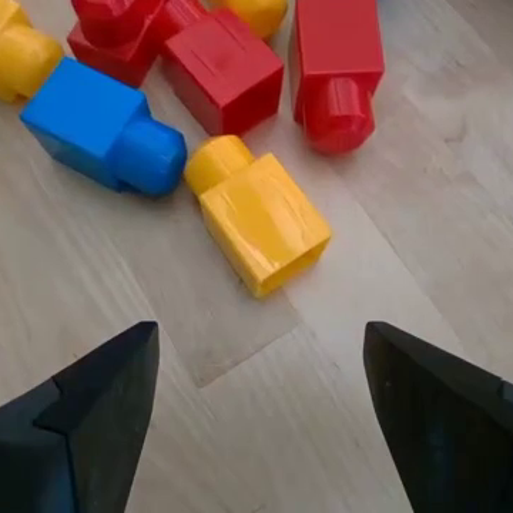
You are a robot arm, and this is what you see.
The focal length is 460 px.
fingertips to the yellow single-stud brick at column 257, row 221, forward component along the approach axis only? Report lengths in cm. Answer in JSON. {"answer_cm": 6}
